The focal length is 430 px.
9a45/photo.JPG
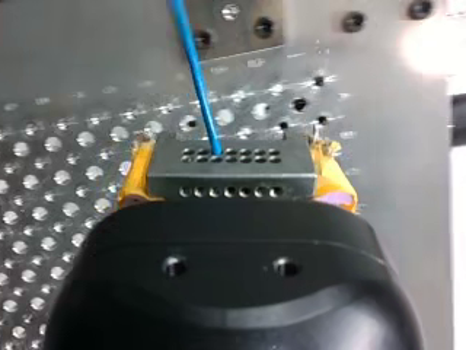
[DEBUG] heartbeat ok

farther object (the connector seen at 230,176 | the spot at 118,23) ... The spot at 118,23.
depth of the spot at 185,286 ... 7.2 centimeters.
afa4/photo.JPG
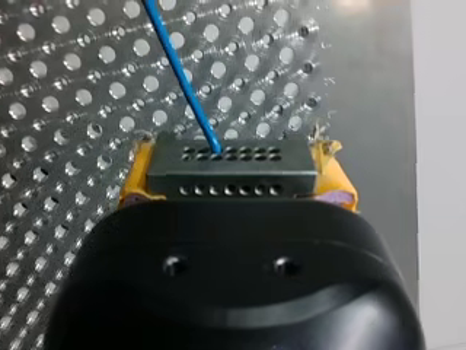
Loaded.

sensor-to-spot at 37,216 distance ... 27.8 centimeters.
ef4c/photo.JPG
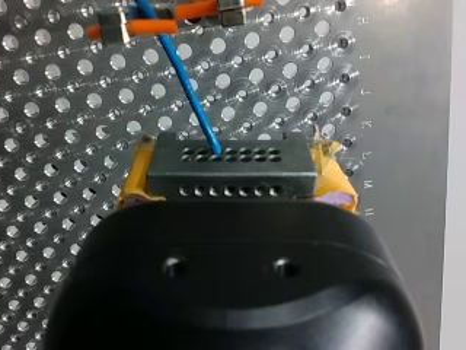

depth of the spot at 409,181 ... 28.8 centimeters.
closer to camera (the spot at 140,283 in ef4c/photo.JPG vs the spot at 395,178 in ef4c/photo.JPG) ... The spot at 140,283 in ef4c/photo.JPG.
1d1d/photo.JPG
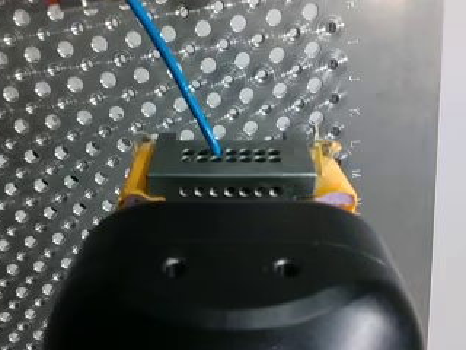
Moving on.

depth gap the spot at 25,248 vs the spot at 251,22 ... 5.4 centimeters.
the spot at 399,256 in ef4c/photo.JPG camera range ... 30.9 centimeters.
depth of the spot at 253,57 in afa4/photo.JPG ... 25.4 centimeters.
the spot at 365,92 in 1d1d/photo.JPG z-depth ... 26.3 centimeters.
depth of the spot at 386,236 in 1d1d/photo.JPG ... 30.1 centimeters.
